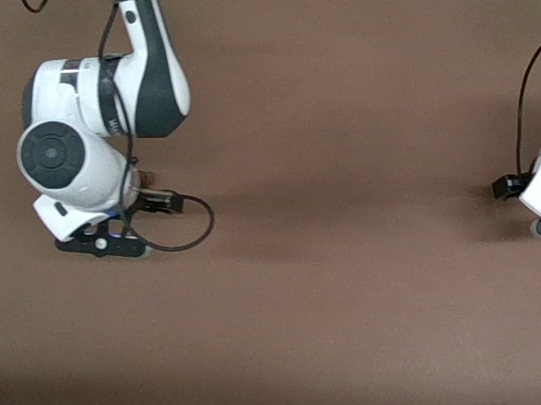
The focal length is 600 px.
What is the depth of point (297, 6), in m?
1.221
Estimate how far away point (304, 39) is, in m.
1.206
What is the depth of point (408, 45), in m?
1.199
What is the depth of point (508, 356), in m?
1.010
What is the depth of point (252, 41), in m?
1.200
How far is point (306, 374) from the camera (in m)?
0.999
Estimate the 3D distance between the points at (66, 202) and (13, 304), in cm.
48.4
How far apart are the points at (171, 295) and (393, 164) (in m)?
0.458
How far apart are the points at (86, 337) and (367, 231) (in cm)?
51.2
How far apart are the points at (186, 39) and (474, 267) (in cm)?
71.2
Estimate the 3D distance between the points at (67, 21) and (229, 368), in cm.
76.6
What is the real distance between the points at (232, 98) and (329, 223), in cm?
31.2
